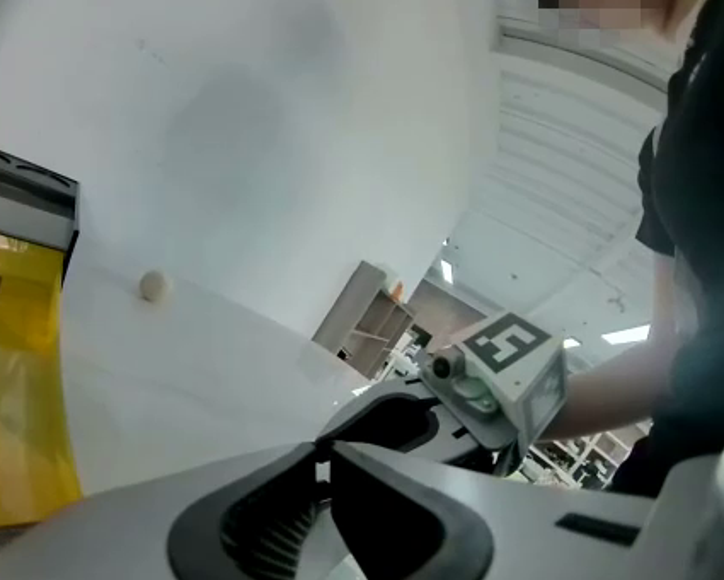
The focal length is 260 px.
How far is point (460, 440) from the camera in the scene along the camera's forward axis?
6.06 inches

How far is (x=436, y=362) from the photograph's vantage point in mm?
208

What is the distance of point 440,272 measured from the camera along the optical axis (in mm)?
5102

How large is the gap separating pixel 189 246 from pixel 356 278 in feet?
2.266

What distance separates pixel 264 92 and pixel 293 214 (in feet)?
1.010

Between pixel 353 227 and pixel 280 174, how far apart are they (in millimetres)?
393

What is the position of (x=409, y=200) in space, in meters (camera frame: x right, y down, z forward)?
(0.225, -0.416, 1.180)

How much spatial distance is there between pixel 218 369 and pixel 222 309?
0.204 metres

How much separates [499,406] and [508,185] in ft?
8.960

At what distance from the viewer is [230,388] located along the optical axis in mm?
232

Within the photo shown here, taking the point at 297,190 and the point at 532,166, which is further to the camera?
the point at 532,166

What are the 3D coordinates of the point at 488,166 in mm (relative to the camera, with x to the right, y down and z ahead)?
(1063, -1038, 2007)

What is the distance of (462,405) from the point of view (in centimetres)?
17.8

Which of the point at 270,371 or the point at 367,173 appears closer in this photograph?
the point at 270,371

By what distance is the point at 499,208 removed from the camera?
2.675 m

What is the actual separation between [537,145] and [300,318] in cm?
214.7

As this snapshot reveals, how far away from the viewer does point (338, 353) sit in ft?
3.508

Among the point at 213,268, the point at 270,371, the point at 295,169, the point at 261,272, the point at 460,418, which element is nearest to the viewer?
the point at 460,418

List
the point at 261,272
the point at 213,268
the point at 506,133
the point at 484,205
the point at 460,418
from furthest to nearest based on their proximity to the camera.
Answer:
the point at 484,205 > the point at 506,133 > the point at 261,272 > the point at 213,268 > the point at 460,418

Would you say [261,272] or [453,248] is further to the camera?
[453,248]

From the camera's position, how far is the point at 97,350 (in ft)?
0.469

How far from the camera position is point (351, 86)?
0.603 metres

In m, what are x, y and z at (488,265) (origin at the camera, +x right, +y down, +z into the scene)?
(2.000, -0.413, 3.966)
